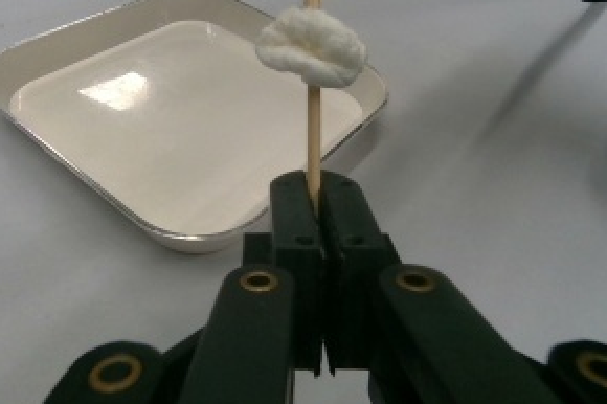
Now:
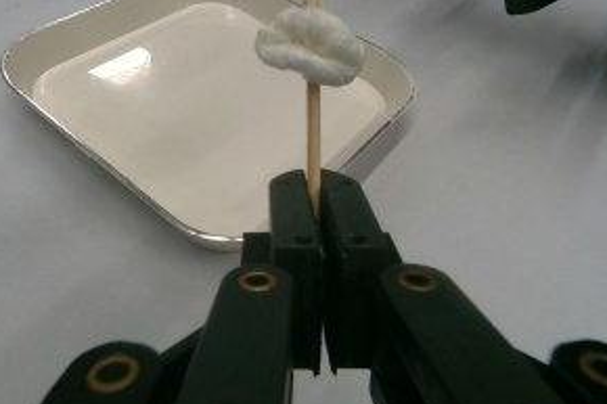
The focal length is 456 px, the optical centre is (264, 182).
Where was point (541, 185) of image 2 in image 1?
[518, 186]
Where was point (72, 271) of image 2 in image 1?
[44, 278]
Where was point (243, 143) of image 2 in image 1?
[221, 151]
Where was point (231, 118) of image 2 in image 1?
[208, 127]
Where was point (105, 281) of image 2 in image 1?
[78, 287]
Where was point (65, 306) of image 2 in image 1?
[37, 313]
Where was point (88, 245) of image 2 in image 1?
[62, 253]
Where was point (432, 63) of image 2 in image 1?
[409, 73]
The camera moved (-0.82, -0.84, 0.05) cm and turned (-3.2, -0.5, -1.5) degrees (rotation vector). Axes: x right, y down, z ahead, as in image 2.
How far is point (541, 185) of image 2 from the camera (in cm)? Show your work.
In image 1: (518, 186)
Lens distortion: small
With the camera's turn undone = (518, 186) rotated by (3.2, 0.5, 1.5) degrees = (524, 167)
Parallax in y = 167 - 185 = -18 px
Pixels from centre = 167 - 182 = -15 px
Depth = (focal length * move down - pixels from centre * move ahead) / parallax = (456 * (-0.84) - (-15) * 0.05) / (-18) = (-383.04 - (-0.75)) / (-18) = -382.29 / (-18) = 21.2 cm
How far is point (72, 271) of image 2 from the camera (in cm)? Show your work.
In image 1: (44, 278)
Lens distortion: small
With the camera's turn undone = (44, 278) rotated by (3.2, 0.5, 1.5) degrees = (49, 246)
Parallax in y = 246 - 271 = -25 px
Pixels from centre = 246 - 182 = 64 px
Depth = (focal length * move down - pixels from centre * move ahead) / parallax = (456 * (-0.84) - 64 * 0.05) / (-25) = (-383.04 - 3.2) / (-25) = -386.24 / (-25) = 15.4 cm
